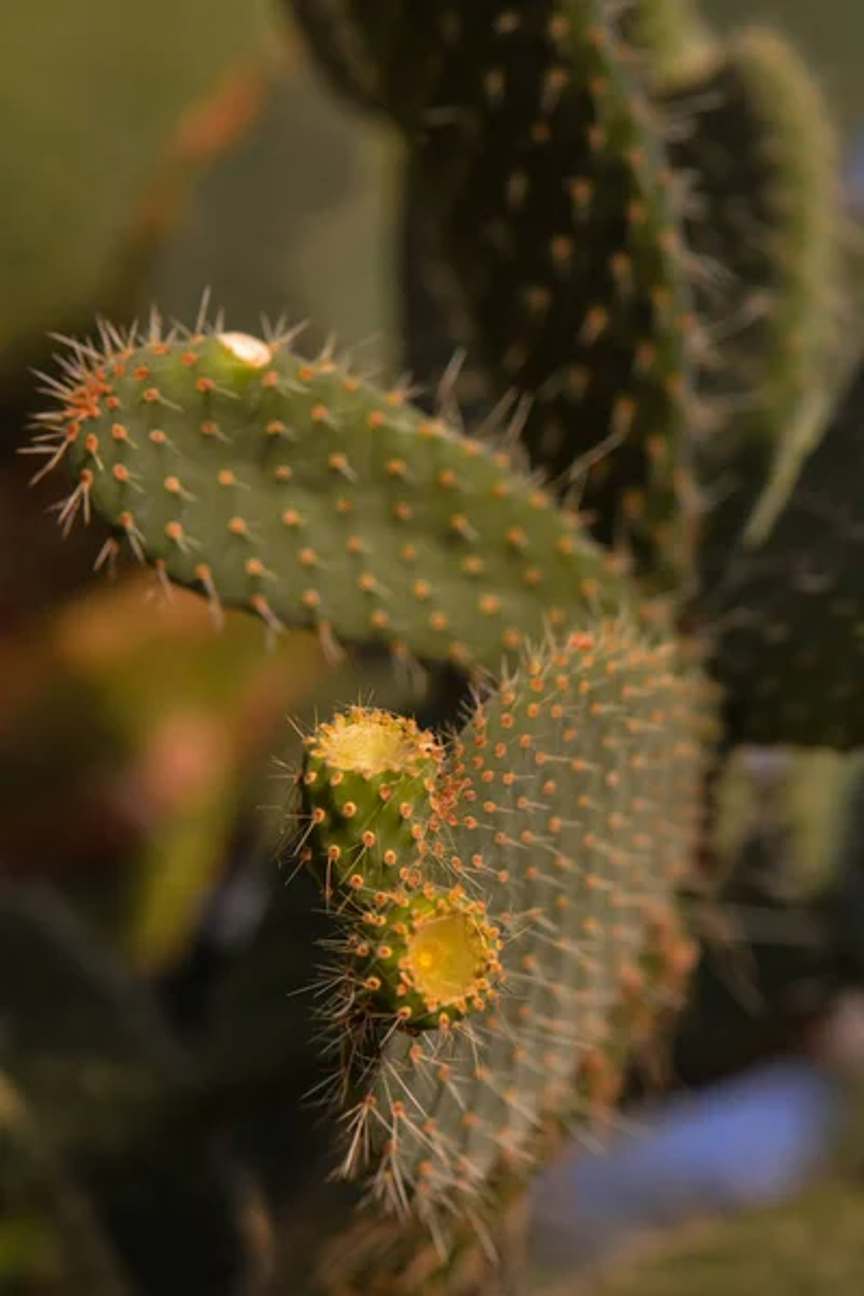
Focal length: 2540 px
The distance between the lens and the flat cactus segment seen at (556, 916) is 631 mm.
